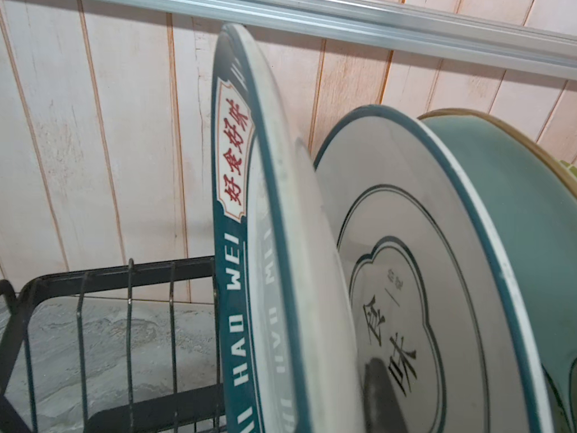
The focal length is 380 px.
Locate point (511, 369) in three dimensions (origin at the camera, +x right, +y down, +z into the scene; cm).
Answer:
(5.1, 3.2, 8.3)

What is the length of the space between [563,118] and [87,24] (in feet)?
1.573

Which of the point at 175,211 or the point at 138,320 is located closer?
the point at 175,211

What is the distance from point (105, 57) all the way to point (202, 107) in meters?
0.093

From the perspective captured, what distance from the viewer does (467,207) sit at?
9.3 cm

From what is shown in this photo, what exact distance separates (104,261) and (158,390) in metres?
0.166

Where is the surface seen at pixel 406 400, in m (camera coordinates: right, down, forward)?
(0.050, 0.071, 0.161)

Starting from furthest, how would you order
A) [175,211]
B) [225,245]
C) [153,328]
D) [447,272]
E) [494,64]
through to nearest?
[153,328], [175,211], [494,64], [225,245], [447,272]

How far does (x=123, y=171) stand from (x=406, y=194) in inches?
14.64

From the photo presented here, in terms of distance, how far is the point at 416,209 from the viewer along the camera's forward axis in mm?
144

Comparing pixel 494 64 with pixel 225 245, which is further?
pixel 494 64

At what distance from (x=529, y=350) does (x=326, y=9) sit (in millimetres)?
270

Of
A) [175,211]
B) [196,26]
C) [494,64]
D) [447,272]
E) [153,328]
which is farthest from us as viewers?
[153,328]

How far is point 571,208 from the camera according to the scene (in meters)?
0.100

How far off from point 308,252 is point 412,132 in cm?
7.0

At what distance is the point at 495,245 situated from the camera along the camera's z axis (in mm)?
86

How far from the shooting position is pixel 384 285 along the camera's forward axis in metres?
0.178

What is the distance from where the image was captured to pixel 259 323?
0.200m

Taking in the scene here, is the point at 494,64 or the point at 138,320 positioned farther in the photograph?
the point at 138,320

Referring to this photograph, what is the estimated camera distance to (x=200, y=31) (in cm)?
34.5

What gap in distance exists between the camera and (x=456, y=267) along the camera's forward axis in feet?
0.398

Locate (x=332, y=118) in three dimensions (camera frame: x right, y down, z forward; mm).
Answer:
(47, -97, 385)

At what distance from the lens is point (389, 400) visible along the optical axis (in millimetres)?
80
